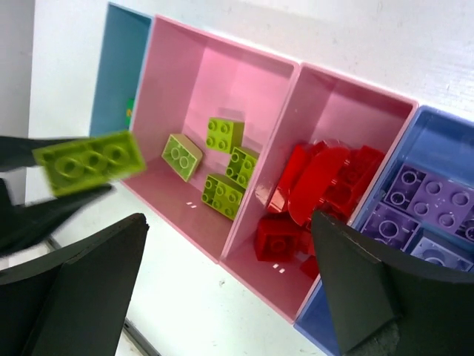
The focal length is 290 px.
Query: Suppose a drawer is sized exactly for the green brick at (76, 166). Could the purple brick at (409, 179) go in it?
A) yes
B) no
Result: A
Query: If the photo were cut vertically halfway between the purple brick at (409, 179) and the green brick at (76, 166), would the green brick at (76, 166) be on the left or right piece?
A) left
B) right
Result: A
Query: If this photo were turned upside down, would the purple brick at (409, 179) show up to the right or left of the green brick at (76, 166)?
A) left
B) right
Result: A
